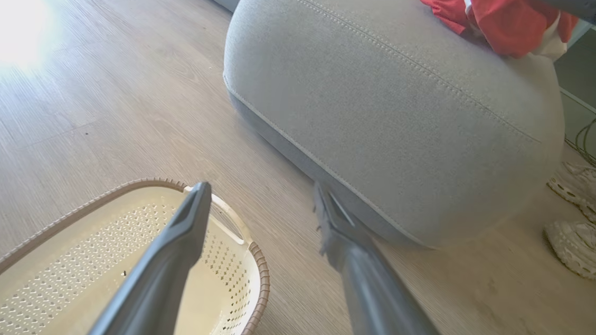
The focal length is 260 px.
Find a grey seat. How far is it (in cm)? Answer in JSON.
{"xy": [413, 118], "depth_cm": 35.0}
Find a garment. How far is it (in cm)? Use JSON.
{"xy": [474, 2], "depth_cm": 32.0}
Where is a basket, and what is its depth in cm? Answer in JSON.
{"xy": [26, 309], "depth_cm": 28.1}
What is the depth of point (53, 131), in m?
0.521
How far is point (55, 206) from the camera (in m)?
0.431
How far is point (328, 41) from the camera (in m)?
0.388
